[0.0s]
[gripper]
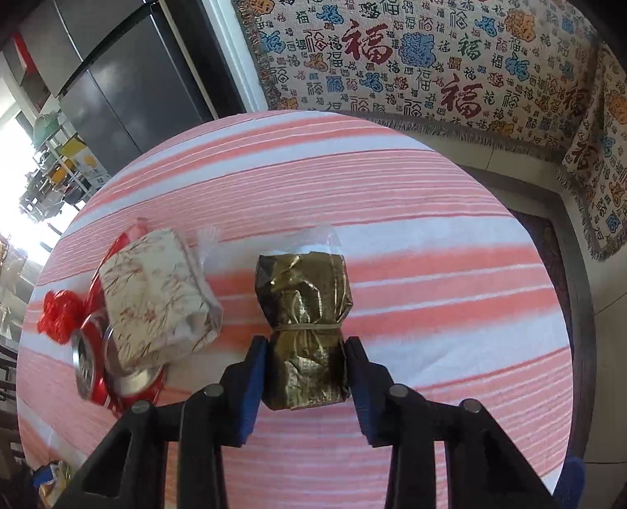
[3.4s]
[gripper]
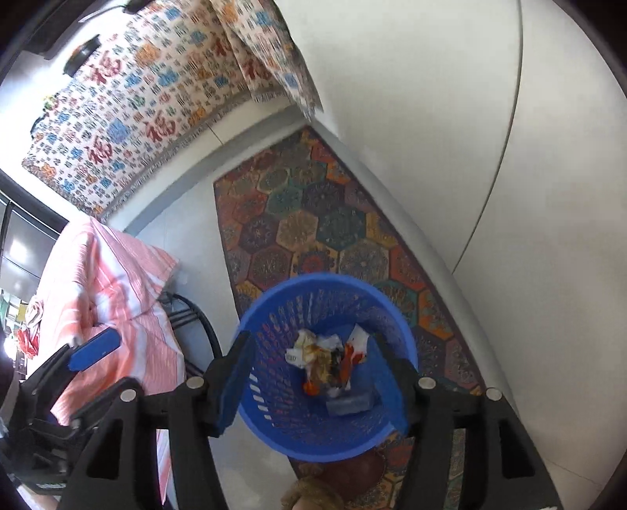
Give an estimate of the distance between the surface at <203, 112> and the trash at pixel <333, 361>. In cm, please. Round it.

88 cm

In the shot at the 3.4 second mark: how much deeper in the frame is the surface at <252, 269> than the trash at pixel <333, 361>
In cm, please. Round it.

23 cm

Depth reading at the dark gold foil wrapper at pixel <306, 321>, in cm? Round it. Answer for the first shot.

10 cm

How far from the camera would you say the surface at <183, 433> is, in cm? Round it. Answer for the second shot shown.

5 cm

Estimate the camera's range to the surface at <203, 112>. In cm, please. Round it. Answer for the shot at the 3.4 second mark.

66 cm

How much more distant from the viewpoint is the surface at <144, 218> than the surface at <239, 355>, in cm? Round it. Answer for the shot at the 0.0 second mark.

7 cm

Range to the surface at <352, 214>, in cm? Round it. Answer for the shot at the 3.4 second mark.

60 cm

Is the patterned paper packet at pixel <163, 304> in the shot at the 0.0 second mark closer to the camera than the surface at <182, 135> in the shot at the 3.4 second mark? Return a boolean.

true

